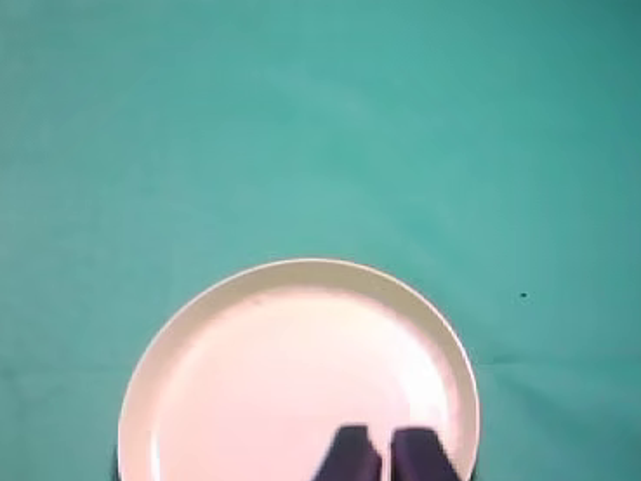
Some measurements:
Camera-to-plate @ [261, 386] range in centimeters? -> Roughly 47.3 centimetres.
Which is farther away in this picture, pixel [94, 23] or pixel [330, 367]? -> Pixel [94, 23].
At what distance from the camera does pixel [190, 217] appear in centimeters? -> Roughly 54.0 centimetres.
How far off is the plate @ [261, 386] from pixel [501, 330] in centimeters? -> Roughly 13.7 centimetres.
